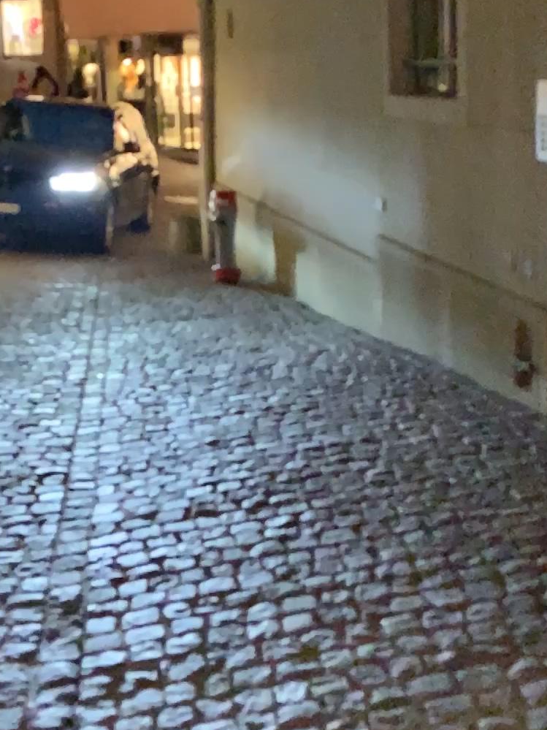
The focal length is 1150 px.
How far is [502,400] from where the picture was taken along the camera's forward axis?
4852 millimetres

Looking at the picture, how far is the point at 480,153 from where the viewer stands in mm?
4880

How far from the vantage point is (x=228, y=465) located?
14.1ft

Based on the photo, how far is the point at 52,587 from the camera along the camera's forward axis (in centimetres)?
334

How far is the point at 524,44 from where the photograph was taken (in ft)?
14.5

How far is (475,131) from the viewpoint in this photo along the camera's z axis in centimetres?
489

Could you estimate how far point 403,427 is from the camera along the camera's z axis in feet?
14.9

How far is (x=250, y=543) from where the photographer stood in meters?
3.53

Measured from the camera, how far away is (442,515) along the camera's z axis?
11.8ft
